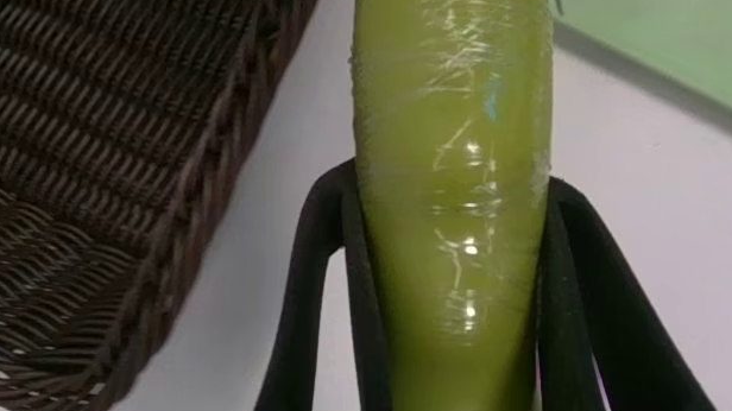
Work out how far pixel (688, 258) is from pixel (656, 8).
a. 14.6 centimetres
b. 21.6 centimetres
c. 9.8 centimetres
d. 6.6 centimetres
c
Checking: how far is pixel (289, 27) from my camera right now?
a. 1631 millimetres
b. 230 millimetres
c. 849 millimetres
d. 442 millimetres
b
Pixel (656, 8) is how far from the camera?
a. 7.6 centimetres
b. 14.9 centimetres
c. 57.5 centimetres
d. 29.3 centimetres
d
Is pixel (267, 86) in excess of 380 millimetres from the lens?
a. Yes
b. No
b
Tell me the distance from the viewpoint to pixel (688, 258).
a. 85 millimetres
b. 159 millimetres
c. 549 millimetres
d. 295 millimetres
d
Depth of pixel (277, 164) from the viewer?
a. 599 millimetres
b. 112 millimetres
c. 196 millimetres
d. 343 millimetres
d
